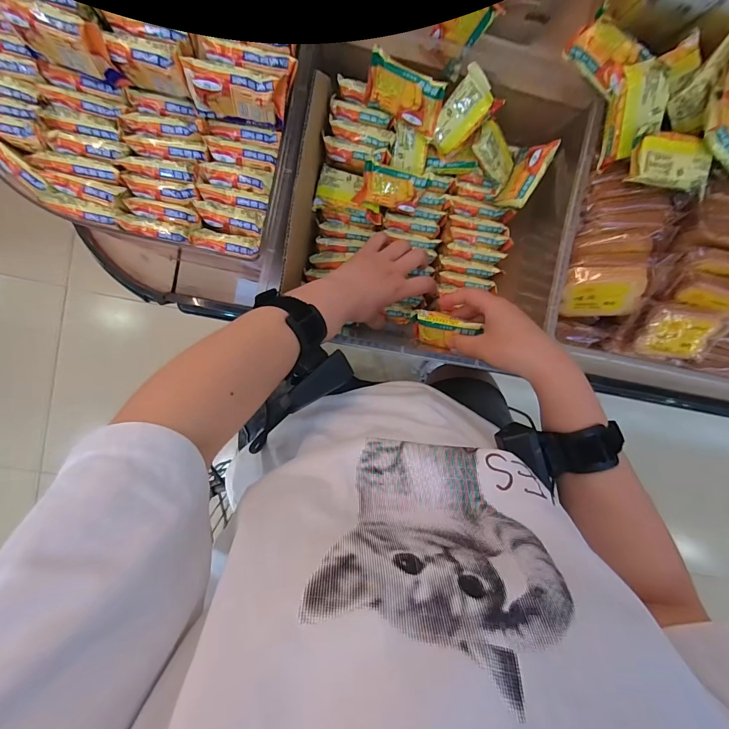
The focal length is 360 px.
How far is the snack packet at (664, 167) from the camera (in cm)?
32.3
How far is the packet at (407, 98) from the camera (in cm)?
37.4
